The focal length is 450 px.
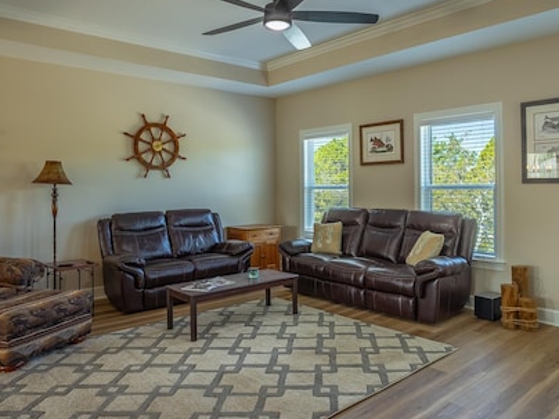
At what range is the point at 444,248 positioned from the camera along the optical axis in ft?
15.2

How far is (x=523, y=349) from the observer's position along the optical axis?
355 cm

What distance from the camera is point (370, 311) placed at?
466 centimetres

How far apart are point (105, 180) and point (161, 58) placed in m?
1.62

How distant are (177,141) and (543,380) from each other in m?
4.93

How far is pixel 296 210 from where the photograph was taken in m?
7.02

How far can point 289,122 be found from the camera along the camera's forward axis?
279 inches

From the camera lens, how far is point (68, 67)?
5.32 meters

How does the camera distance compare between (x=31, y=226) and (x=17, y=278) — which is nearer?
(x=17, y=278)

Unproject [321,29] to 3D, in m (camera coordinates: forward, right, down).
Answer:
(4.88, 0.47, -1.99)

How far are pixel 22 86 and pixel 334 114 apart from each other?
3.78 meters

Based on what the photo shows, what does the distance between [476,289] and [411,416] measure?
2.59 m

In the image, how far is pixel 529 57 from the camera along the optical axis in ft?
13.9

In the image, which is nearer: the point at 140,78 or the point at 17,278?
the point at 17,278

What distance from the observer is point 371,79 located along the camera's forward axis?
5.79m

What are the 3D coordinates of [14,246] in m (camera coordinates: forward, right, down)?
(5.09, -2.82, 0.39)

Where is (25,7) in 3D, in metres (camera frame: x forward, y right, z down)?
(4.32, -2.36, -1.90)

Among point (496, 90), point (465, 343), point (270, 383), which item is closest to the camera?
point (270, 383)

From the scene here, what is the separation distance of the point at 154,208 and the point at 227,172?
4.01 ft

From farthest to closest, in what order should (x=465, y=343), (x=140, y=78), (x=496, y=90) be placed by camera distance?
(x=140, y=78) → (x=496, y=90) → (x=465, y=343)

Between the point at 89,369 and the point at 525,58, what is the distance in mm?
4682

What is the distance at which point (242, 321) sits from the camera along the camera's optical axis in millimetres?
4415
